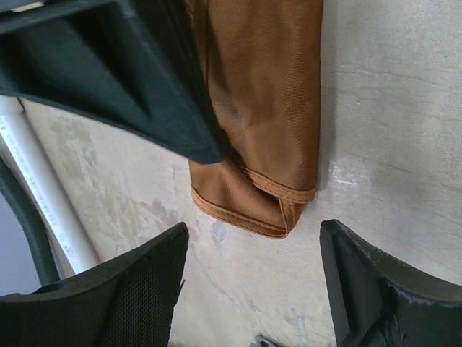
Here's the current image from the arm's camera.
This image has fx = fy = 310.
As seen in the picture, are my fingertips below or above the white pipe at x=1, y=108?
Below
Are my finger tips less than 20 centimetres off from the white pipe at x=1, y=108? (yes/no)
No
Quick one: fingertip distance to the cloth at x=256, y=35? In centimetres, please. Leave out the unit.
9.5
